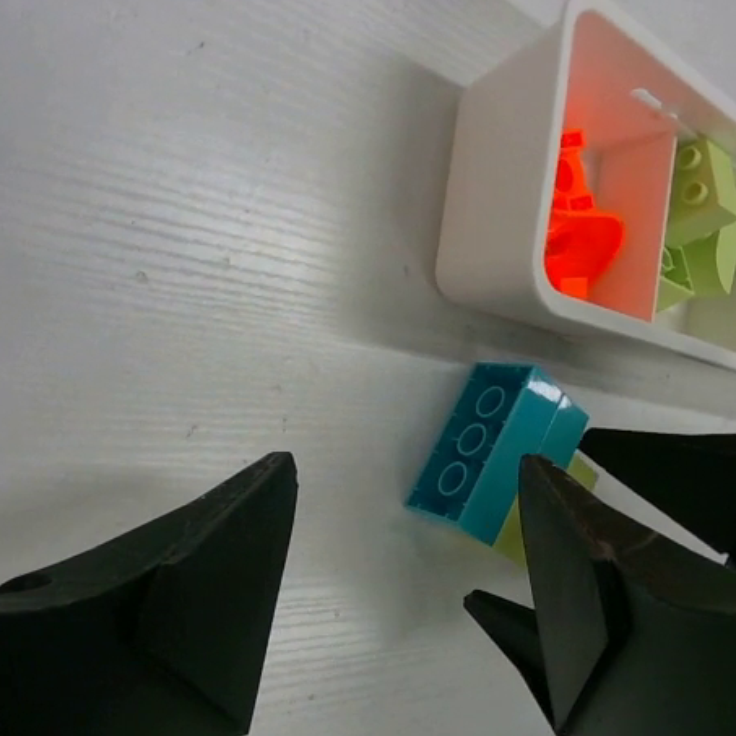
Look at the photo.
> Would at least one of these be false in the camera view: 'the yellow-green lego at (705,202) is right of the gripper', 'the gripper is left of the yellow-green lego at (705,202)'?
no
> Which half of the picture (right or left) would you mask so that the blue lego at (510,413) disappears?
right
